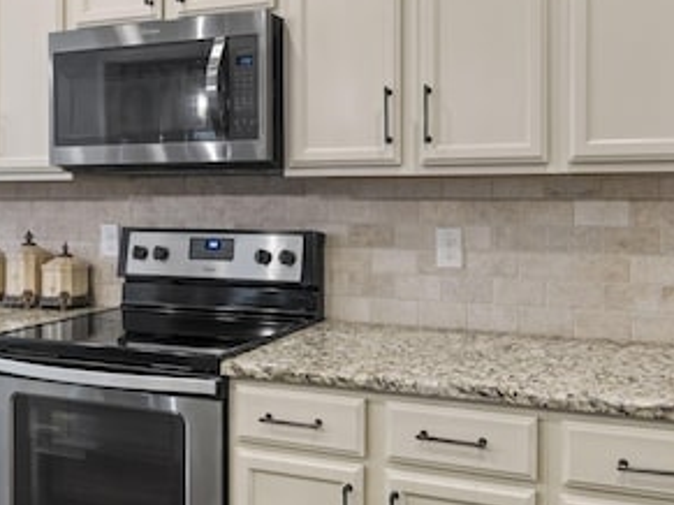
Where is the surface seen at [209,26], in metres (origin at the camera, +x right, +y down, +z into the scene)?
(-0.38, -0.68, 2.48)

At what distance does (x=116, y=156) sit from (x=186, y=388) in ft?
2.82

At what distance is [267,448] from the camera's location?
7.00ft

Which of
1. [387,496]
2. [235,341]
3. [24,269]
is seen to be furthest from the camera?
[24,269]

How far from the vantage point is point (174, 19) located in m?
2.56

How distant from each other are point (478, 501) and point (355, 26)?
1317mm

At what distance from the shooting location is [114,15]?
2672mm

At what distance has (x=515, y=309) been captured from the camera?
8.29 ft

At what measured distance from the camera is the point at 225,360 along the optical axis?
7.08ft

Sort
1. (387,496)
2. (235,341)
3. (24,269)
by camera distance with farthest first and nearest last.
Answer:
(24,269) → (235,341) → (387,496)

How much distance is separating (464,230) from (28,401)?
138 centimetres

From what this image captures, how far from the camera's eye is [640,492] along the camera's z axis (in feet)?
5.84

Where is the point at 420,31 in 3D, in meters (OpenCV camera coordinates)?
(0.23, -0.62, 2.28)

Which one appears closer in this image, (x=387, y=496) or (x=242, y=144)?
(x=387, y=496)

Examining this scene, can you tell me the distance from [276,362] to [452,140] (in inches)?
30.1

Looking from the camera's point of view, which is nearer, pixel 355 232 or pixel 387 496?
pixel 387 496

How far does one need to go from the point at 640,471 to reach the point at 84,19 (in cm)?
214

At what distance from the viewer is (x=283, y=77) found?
2466 mm

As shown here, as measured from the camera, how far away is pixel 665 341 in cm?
235

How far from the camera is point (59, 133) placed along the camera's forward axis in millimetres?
2754

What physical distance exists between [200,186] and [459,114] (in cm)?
110

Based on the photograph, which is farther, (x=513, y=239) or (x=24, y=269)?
(x=24, y=269)

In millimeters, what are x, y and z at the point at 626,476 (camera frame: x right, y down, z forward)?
(618, 474, 1787)
